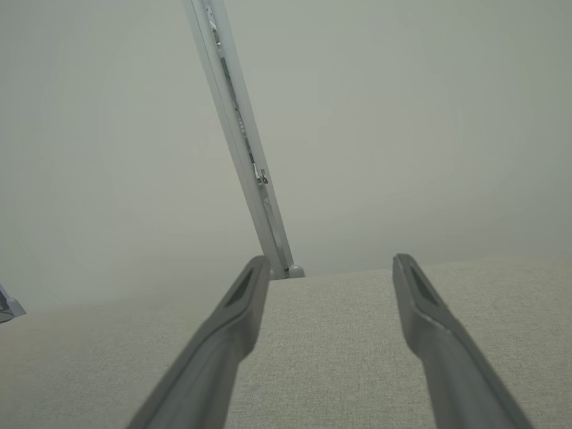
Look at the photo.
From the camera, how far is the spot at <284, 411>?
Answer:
261 mm
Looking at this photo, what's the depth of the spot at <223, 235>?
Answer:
808 mm
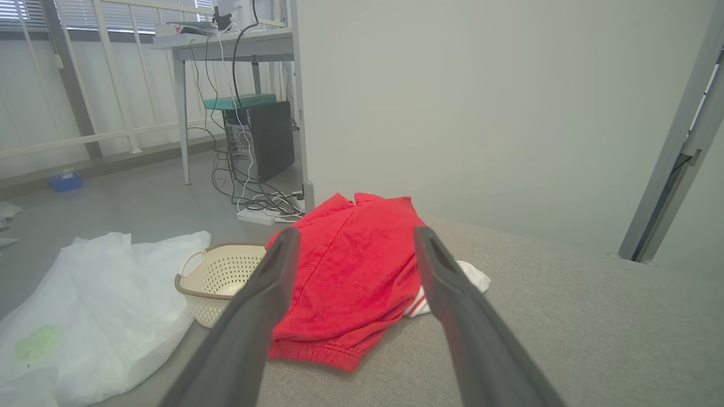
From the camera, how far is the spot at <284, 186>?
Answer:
1710 mm
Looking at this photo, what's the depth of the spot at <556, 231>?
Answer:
698 mm
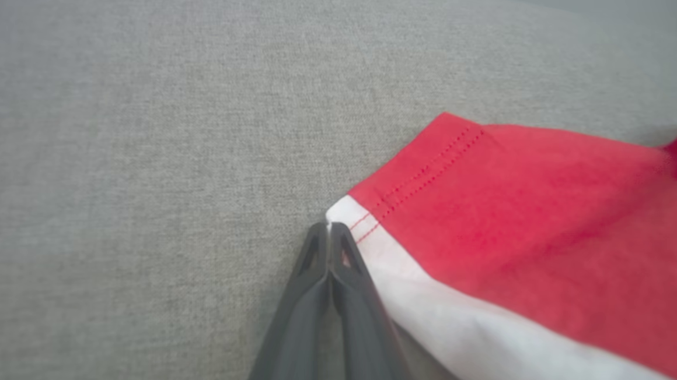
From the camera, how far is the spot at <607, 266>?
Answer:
103 mm
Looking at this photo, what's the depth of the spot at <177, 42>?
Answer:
129 mm
